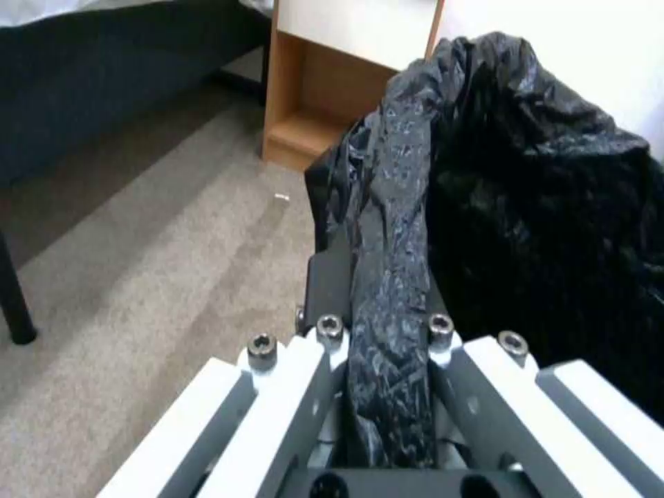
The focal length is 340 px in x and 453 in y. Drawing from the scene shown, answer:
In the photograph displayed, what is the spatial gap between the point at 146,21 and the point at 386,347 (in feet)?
2.05

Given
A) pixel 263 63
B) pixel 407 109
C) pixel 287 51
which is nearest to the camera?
pixel 407 109

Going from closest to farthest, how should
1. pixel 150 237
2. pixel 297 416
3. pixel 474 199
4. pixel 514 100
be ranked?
pixel 297 416 < pixel 514 100 < pixel 474 199 < pixel 150 237

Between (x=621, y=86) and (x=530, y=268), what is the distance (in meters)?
1.22

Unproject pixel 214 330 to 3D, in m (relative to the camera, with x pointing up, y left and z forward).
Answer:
(-0.103, 0.195, 0.560)

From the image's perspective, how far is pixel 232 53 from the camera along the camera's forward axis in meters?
0.88

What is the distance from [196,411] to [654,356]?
0.23 m

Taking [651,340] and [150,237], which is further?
[150,237]

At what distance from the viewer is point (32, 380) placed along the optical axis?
1.484 ft

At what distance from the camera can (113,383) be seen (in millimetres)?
469

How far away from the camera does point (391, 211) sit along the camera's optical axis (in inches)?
4.52

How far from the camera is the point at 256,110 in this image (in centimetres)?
121.6

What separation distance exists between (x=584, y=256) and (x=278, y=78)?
2.824 ft

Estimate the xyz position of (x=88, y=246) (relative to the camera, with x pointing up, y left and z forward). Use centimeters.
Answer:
(0.2, 45.2, 62.2)

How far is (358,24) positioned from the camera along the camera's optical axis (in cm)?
78.9

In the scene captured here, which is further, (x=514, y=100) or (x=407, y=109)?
(x=514, y=100)

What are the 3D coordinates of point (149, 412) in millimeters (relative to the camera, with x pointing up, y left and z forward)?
(-167, 246, 451)

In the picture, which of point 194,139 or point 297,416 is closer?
point 297,416

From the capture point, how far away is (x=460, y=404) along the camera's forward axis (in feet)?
0.28

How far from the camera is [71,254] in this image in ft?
1.98

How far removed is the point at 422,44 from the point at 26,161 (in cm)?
74.6

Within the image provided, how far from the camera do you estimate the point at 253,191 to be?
862mm

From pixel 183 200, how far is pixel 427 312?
77.4 cm
